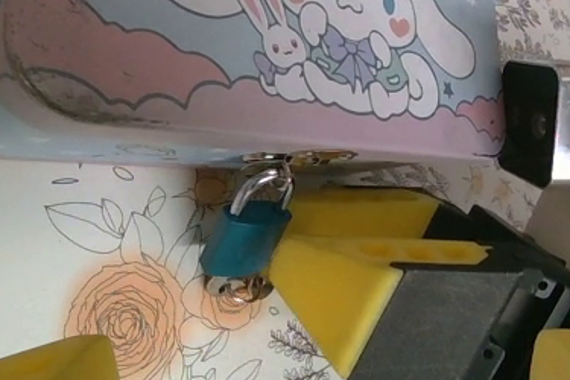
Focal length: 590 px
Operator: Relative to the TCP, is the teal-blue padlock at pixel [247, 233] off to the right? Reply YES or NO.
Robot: NO.
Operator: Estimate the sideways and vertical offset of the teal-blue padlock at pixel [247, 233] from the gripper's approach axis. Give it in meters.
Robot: You'd move 0.023 meters to the left and 0.032 meters down.
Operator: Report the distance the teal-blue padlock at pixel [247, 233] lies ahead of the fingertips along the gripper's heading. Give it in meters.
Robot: Estimated 0.081 meters.
